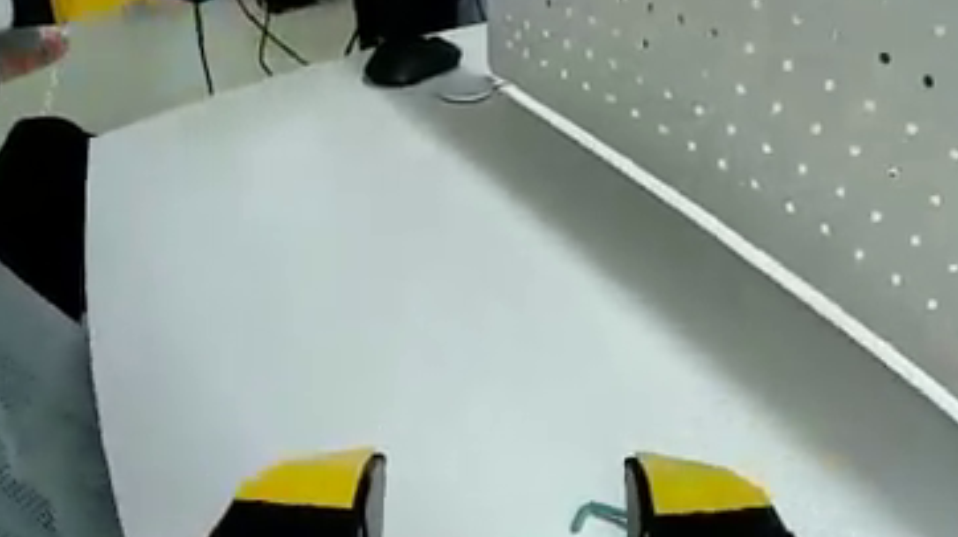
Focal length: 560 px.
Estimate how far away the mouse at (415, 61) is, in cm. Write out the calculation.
True span ≈ 9.3 cm
Edge pixels: (365, 67), (457, 57)
Span in pixels = √((457 − 365)² + (67 − 57)²) = 93 px
Distance from the camera = focal length × true span ÷ span in pixels = 560 × 9.3 ÷ 93 = 56.0 cm
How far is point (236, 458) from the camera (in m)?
0.214
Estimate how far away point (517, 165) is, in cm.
41.2
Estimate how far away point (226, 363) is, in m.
0.259
